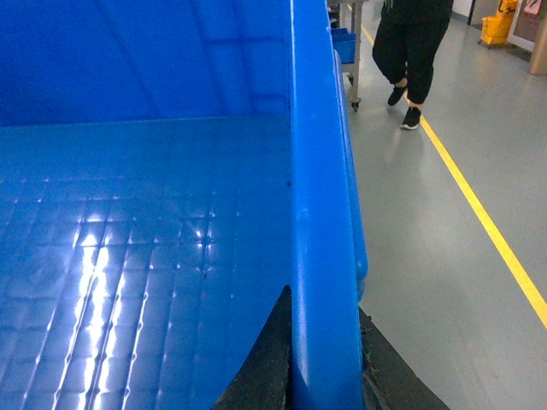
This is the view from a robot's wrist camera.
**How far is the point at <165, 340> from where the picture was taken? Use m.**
0.233 m, roughly.

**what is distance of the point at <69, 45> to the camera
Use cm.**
Estimated at 26.1 cm.

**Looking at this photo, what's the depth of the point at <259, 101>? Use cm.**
Somewhere near 30.8 cm.

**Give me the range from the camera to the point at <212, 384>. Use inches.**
It's 8.5 in away.

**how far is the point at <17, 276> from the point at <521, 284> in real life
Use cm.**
The distance is about 146.2 cm.

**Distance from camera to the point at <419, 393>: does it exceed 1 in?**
Yes.

